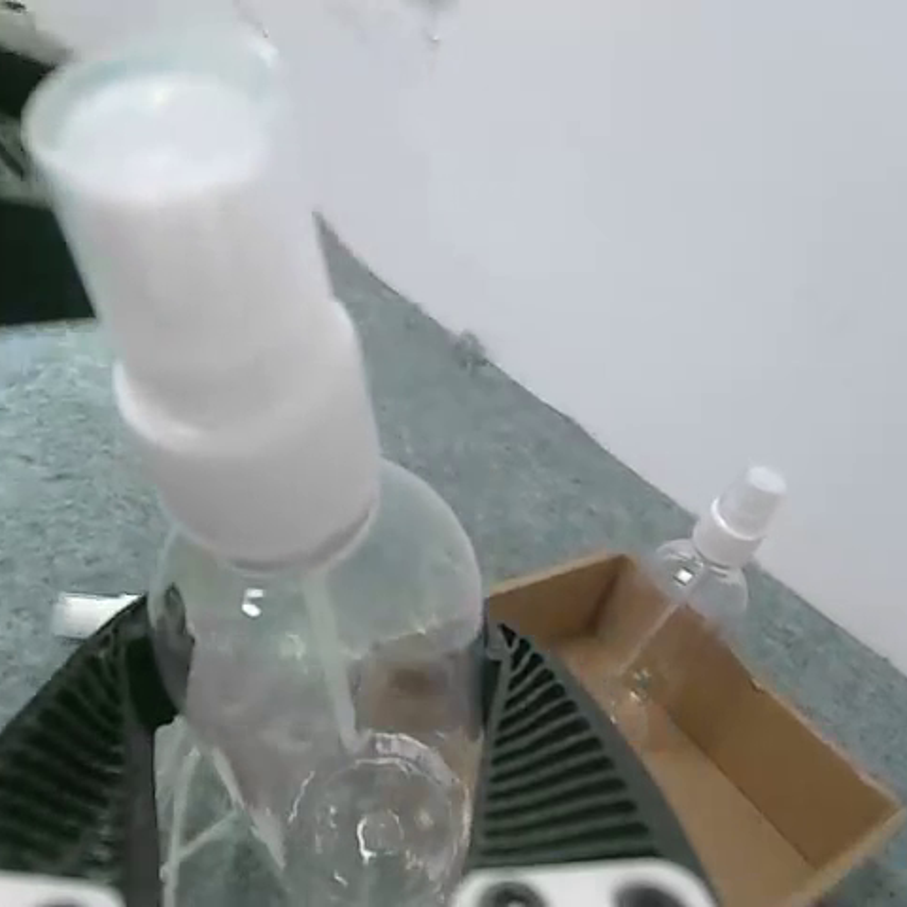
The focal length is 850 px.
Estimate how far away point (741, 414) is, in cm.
51.5
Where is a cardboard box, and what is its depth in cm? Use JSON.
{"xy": [781, 813], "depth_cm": 35.7}
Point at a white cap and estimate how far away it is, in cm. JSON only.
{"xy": [735, 524], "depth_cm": 31.6}
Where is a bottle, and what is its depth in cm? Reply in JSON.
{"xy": [320, 613], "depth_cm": 10.5}
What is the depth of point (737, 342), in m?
0.506
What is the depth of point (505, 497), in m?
0.511
